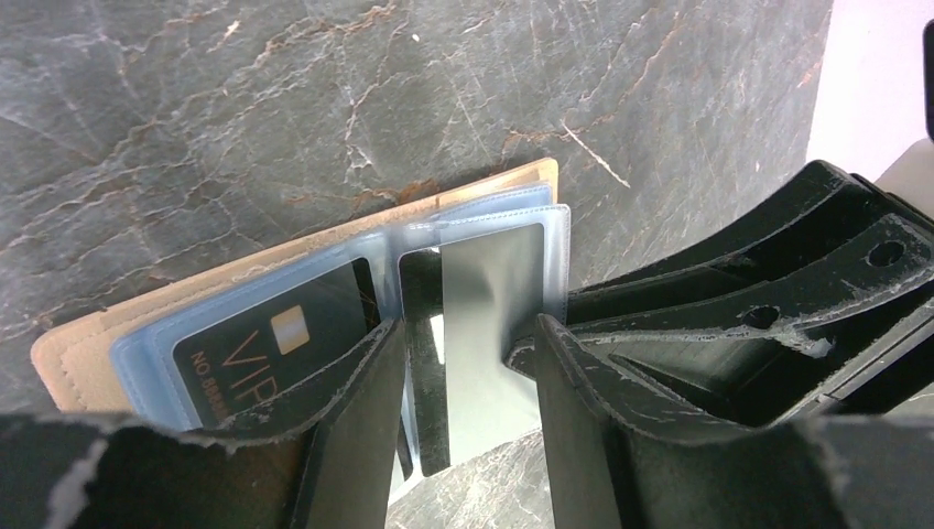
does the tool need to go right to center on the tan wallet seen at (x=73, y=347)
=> No
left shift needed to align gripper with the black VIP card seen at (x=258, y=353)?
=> Yes
